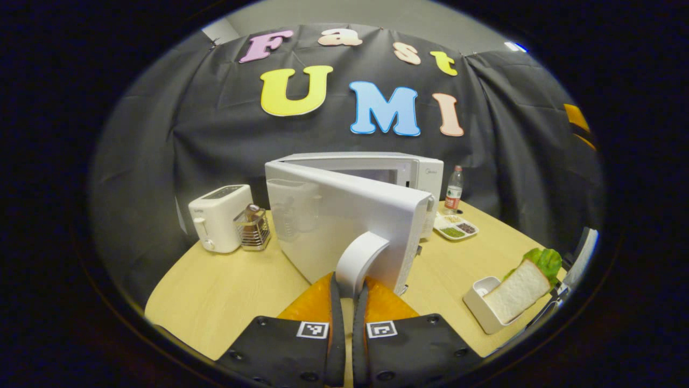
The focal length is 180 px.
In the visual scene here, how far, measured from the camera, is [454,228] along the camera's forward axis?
0.53 meters

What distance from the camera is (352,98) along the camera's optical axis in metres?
0.69

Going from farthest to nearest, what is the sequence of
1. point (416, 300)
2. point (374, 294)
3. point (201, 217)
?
point (201, 217) → point (416, 300) → point (374, 294)

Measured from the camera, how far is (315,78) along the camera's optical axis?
2.056 feet

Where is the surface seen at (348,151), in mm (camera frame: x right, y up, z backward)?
(18, 231, -751)

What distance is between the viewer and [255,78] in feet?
1.87

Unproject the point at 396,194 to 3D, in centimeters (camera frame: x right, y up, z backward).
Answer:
(3.7, 0.2, -11.8)

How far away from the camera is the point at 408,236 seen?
0.344 feet

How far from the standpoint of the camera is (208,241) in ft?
1.23

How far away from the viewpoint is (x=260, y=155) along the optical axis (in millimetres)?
683

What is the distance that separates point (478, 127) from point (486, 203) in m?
0.59

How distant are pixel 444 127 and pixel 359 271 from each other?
3.247 feet

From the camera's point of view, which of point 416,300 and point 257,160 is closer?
point 416,300

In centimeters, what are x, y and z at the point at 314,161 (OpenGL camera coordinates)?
(-6.6, 8.6, -36.7)

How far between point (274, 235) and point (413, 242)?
0.53 meters

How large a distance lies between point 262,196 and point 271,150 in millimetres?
246

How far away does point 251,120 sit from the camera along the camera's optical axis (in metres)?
0.63

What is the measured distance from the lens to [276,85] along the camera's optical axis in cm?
60.7

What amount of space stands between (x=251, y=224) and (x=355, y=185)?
40.1cm

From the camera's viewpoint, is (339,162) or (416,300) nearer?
(416,300)

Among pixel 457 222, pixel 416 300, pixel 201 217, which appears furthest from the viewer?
pixel 457 222

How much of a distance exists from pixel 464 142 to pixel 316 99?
2.844 ft

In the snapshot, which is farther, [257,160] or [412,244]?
[257,160]
